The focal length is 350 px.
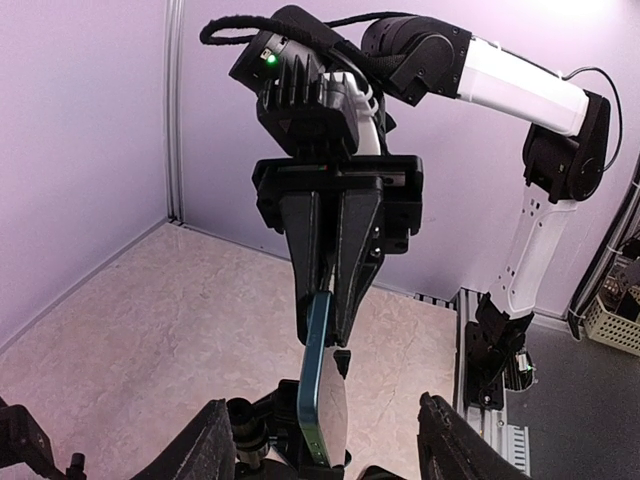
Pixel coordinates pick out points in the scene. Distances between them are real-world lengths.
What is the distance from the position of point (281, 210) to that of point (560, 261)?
2.293 ft

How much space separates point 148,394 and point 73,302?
0.265 metres

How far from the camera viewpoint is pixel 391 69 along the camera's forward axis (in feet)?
0.749

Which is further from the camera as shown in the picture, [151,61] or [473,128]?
[151,61]

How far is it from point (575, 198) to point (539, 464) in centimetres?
38.7

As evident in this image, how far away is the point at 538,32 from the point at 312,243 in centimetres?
59.9

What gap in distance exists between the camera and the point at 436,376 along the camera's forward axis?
53.3cm

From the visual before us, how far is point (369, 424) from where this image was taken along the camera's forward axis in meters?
0.447

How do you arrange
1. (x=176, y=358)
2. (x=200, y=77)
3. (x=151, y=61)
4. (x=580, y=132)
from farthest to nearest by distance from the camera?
(x=200, y=77) → (x=151, y=61) → (x=176, y=358) → (x=580, y=132)

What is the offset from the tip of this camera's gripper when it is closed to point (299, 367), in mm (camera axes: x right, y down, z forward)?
(-35, 145, 427)

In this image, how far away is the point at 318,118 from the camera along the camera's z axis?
0.430ft

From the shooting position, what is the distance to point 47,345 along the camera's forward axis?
0.450 metres

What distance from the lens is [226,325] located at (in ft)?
1.888

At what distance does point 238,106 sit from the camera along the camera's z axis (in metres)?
0.708

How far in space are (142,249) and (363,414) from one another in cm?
57.0

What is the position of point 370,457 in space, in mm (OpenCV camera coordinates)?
(65, 285, 402)

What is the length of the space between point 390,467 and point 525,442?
225 millimetres

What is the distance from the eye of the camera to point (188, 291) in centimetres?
63.1

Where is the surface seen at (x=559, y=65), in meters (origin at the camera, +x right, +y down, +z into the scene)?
(0.423, -0.311, 0.474)

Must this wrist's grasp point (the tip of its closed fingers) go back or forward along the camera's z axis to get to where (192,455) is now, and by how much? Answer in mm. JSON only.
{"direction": "back", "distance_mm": 29}

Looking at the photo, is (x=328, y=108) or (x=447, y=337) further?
(x=447, y=337)

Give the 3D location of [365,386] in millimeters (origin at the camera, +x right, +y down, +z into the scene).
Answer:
(67, 221, 504)

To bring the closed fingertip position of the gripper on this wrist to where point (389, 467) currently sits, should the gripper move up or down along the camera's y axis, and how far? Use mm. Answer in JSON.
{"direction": "down", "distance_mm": 246}

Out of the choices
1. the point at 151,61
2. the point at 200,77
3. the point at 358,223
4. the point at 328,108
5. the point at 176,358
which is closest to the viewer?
the point at 328,108

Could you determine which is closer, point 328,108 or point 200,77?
point 328,108

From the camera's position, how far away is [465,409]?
1.564 ft

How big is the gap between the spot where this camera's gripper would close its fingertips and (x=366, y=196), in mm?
115
